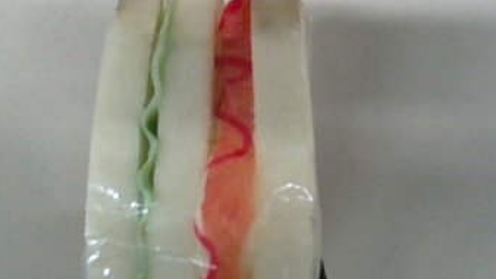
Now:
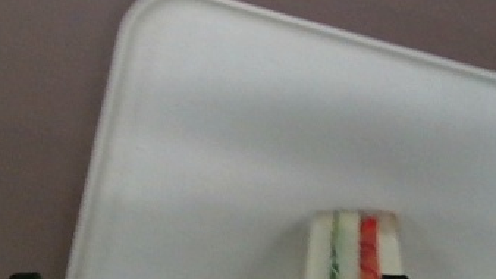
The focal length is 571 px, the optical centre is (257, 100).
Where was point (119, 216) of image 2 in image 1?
out of view
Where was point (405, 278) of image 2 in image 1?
on the gripper
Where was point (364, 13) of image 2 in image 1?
out of view
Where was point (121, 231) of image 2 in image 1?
out of view
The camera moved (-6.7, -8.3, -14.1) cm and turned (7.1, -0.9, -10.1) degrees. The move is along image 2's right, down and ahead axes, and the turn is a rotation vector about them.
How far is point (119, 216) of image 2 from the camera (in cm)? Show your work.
Match in image 1: out of view, so can't triangulate
Depth by eye ≈ 34.1 cm
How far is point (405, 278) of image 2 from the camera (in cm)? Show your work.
Match in image 1: it moves with the camera, so can't triangulate
Depth by eye ≈ 13.8 cm
